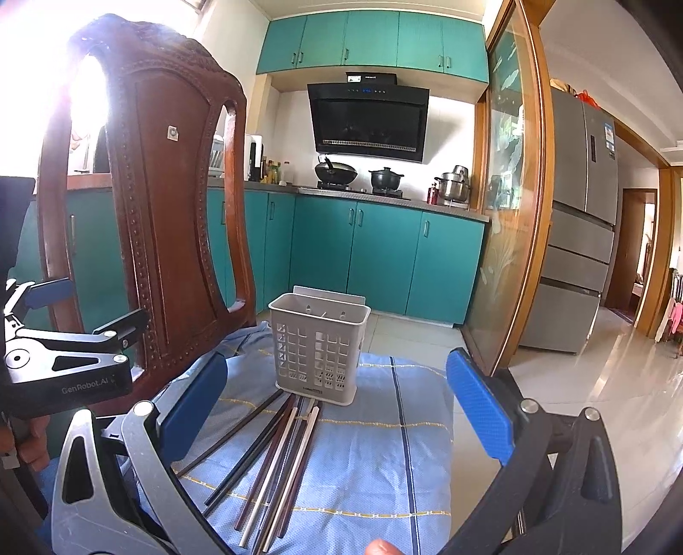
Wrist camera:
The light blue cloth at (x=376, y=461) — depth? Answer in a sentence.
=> The distance from the camera to the light blue cloth at (x=376, y=461) is 28.4 centimeters.
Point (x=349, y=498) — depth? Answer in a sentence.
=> The distance from the camera to point (x=349, y=498) is 22.7 centimeters.
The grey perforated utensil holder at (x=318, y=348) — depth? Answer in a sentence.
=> The distance from the camera to the grey perforated utensil holder at (x=318, y=348) is 37.9 centimeters.
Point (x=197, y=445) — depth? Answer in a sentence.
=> The distance from the camera to point (x=197, y=445) is 26.5 centimeters.
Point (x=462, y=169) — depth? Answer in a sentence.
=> The distance from the camera to point (x=462, y=169) is 174.8 centimeters.
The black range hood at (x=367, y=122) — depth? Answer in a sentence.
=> The distance from the camera to the black range hood at (x=367, y=122) is 175.8 centimeters.
